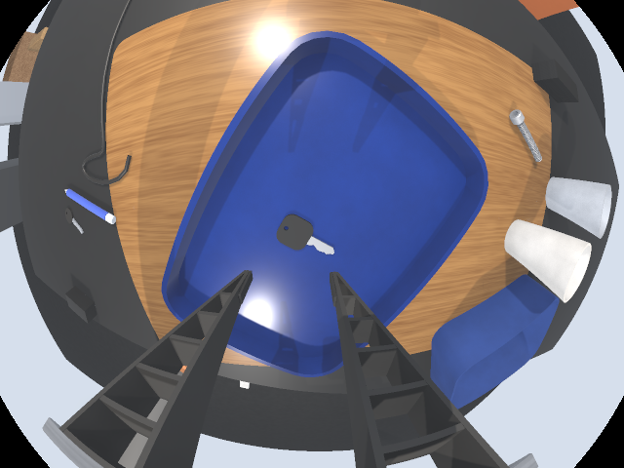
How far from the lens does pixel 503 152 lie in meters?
0.17

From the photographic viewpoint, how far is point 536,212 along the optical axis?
195mm

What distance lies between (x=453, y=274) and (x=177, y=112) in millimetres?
333

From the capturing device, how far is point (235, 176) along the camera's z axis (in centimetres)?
17.0

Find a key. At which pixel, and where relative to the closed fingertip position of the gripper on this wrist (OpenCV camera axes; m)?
(299, 234), offset (0.002, -0.023, 0.064)

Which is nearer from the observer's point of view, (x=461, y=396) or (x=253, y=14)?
(x=253, y=14)

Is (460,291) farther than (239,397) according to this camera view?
No

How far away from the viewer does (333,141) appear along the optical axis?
0.538 feet

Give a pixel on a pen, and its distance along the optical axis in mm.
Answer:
(91,207), 161 mm

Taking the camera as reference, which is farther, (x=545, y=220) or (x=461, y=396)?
(x=461, y=396)

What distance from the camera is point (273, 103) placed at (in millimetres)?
151

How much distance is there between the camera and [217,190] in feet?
0.57

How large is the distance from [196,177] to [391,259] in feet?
0.65

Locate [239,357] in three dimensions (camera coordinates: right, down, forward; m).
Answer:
(-0.096, 0.163, 0.247)

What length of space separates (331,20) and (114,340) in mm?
3004

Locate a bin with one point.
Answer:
[487,335]

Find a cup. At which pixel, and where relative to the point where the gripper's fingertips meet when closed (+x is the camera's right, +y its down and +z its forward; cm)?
(545, 255), offset (25.8, -0.1, 1.3)

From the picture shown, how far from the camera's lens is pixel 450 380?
196 mm

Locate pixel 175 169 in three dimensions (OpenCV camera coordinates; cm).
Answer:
(-12.5, -5.9, 16.6)

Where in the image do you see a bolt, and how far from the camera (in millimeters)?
[518,120], 141 millimeters

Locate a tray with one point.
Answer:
(336,175)

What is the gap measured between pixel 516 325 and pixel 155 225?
43.8 cm

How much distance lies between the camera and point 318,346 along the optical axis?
237mm
